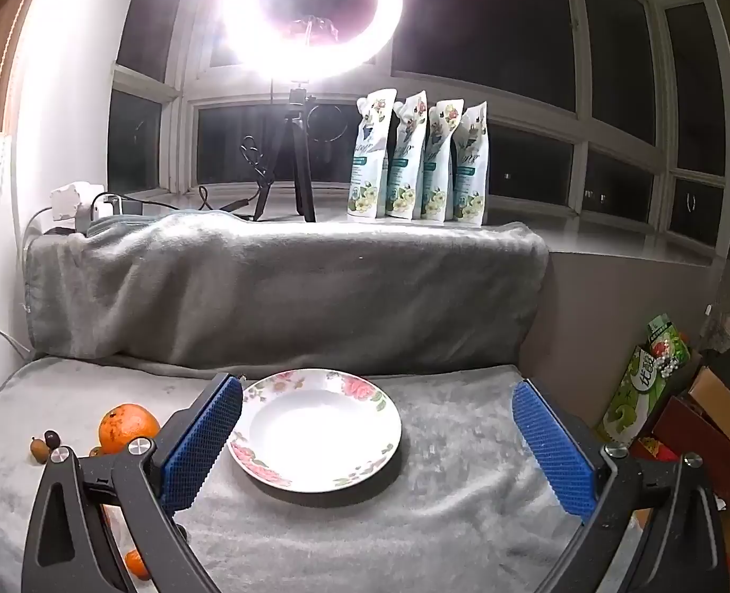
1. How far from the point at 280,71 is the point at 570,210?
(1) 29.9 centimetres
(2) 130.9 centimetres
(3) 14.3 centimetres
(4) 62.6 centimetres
2
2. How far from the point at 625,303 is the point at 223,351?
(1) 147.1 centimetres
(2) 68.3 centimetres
2
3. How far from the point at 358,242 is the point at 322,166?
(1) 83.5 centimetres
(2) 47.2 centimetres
1
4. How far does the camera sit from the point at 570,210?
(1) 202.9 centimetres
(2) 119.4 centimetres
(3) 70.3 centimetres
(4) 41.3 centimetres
2
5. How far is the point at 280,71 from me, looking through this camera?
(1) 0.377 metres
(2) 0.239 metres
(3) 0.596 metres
1
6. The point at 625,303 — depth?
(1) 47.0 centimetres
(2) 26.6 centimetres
1
